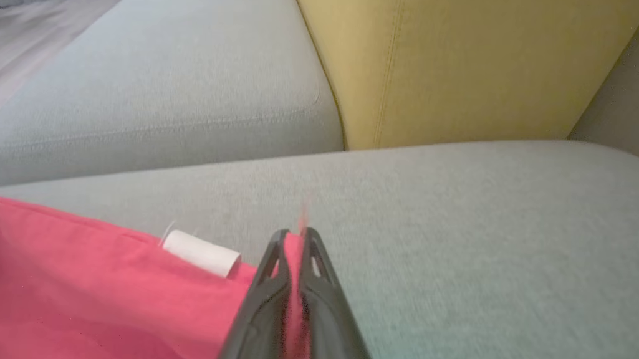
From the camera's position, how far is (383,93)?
388 mm

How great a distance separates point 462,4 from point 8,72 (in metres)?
2.141

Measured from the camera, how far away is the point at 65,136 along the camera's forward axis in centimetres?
39.4

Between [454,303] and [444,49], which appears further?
[444,49]

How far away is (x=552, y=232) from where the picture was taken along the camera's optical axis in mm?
222

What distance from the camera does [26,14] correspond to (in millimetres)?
2447

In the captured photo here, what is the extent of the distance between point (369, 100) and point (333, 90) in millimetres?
139

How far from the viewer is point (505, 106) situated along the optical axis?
1.287ft

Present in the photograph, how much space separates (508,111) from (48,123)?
1.981ft

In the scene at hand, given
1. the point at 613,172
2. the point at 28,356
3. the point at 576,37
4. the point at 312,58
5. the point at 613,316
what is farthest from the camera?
the point at 312,58

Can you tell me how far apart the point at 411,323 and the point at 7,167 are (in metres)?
0.542

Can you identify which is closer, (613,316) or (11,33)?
(613,316)

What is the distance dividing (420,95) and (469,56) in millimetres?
59

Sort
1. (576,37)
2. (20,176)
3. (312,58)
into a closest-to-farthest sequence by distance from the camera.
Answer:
(576,37)
(20,176)
(312,58)

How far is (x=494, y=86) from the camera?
1.224 ft

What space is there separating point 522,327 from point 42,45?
8.473 feet

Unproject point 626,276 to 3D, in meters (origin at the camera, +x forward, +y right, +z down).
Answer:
(0.195, 0.193, 0.061)

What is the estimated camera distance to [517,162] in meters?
0.297

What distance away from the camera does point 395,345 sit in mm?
154

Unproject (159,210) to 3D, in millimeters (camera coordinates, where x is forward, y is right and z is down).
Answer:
(233, -128, 25)

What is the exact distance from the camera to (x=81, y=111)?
411mm

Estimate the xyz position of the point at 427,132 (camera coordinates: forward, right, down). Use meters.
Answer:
(0.404, 0.133, -0.057)

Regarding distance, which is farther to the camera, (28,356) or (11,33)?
(11,33)
